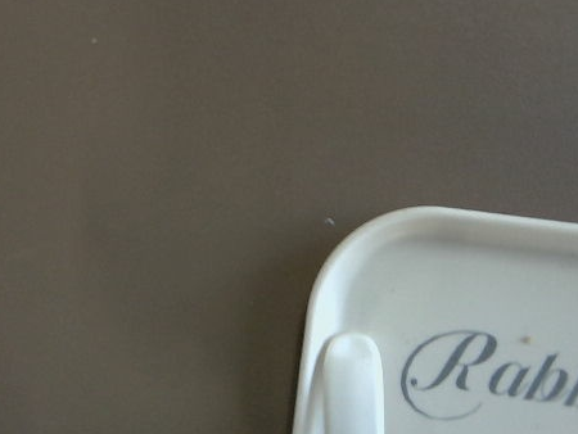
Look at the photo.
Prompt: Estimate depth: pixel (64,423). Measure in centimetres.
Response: 20.1cm

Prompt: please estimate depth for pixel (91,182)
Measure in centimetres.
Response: 19.8cm

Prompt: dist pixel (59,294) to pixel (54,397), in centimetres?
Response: 3.4cm

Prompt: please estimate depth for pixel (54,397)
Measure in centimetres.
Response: 20.1cm

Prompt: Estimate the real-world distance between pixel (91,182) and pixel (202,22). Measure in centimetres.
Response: 6.4cm

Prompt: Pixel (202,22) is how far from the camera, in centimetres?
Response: 19.0cm

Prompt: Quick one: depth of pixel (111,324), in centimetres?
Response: 19.8cm

